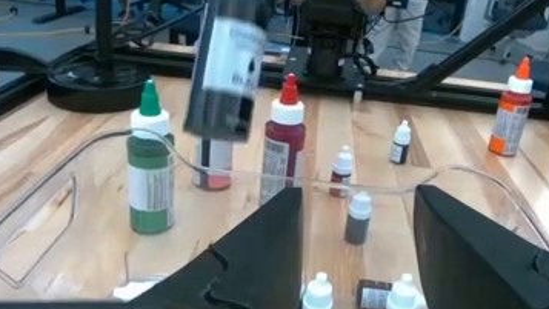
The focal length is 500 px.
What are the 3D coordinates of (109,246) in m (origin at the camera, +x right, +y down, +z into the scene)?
(-0.123, 0.069, 0.391)

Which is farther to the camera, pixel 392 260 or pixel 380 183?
pixel 380 183

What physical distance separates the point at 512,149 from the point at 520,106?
58 millimetres

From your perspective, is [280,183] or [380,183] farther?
[380,183]

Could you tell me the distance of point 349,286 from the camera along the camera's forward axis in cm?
36.6

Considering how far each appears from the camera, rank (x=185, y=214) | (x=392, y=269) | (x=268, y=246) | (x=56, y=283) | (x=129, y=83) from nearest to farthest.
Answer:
1. (x=268, y=246)
2. (x=56, y=283)
3. (x=392, y=269)
4. (x=185, y=214)
5. (x=129, y=83)

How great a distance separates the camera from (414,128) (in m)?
0.670

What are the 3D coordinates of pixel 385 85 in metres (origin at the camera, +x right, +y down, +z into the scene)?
(0.173, -0.108, 0.759)

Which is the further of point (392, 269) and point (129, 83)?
point (129, 83)

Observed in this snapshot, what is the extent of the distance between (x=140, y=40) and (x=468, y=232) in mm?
791

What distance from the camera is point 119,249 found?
15.33 inches

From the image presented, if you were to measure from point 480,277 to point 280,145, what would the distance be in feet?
1.170

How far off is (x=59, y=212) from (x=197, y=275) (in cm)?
39.4

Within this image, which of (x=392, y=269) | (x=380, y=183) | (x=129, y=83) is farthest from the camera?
(x=129, y=83)

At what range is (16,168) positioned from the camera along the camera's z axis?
1.594 feet

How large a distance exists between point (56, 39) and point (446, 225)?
13.117ft

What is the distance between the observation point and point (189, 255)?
387 millimetres

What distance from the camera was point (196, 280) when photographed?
68 mm

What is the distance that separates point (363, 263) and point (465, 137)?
1.127 feet

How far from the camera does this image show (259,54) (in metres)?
0.263

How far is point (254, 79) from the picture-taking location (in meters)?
0.262

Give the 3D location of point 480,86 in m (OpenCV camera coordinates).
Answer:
(0.353, -0.115, 0.818)

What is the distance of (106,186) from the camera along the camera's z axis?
1.541 ft
